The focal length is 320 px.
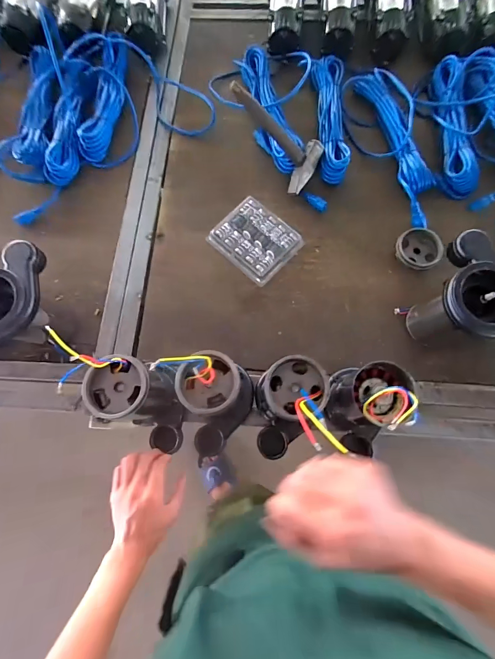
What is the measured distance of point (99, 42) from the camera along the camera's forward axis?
0.83 m

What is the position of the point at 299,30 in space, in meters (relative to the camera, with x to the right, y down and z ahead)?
(0.132, -0.758, 0.813)

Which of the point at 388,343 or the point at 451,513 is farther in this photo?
the point at 451,513

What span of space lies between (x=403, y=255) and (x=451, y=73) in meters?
0.49

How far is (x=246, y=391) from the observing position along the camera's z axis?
612 mm

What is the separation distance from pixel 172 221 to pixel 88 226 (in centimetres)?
23.2

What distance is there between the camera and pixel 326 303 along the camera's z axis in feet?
2.23

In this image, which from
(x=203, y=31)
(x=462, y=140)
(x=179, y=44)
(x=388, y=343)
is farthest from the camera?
(x=203, y=31)

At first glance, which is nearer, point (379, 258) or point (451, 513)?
point (379, 258)

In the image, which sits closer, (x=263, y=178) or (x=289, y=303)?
(x=289, y=303)

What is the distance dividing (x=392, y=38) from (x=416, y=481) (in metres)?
1.58

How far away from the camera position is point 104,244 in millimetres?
802

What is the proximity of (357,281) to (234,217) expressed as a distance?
0.30 meters

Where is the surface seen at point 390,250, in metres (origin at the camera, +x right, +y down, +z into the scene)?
(0.315, -0.173, 0.707)

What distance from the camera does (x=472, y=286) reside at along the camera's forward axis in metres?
0.53

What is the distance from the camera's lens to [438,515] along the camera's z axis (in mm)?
1393

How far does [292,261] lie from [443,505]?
1348 mm

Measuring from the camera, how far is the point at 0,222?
0.93 meters

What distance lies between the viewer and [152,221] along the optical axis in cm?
74.3

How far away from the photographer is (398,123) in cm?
74.1

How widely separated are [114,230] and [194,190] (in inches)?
9.10

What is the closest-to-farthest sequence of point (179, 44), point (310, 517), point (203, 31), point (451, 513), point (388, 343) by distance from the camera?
point (310, 517), point (388, 343), point (179, 44), point (203, 31), point (451, 513)

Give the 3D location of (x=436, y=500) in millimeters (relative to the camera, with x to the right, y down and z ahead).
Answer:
(823, 748, 1401)
